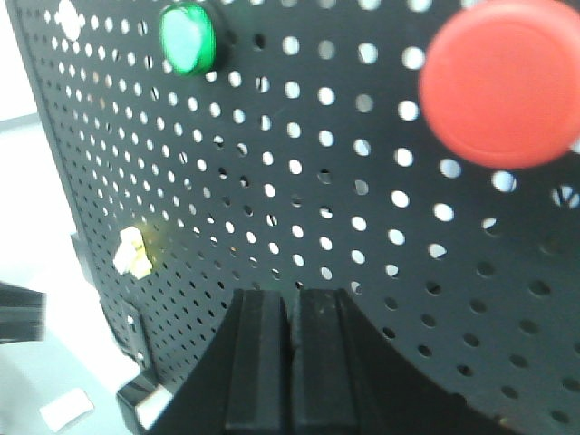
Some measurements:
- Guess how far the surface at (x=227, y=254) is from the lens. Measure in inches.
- 10.2 in
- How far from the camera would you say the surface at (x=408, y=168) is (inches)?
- 6.3 in
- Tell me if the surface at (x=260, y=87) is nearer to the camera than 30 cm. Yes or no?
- yes
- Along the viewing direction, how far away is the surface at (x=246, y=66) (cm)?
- 19.5 cm
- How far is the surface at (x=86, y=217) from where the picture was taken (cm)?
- 39.3 cm
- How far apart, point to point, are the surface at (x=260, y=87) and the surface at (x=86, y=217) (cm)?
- 26.6 cm
